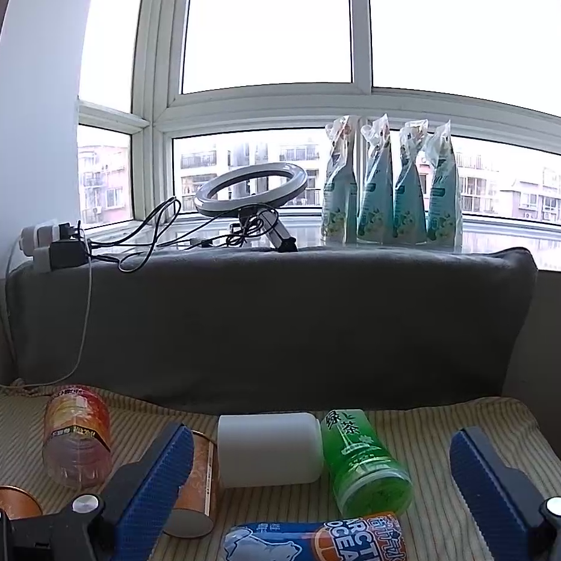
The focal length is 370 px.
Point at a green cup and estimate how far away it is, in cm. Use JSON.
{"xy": [365, 462], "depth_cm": 29.1}
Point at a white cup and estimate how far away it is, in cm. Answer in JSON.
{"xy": [269, 449], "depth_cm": 31.8}
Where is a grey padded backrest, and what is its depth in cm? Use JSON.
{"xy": [274, 322], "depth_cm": 47.4}
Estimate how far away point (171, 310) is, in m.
0.466
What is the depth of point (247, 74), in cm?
101.3
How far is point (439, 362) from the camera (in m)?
0.490
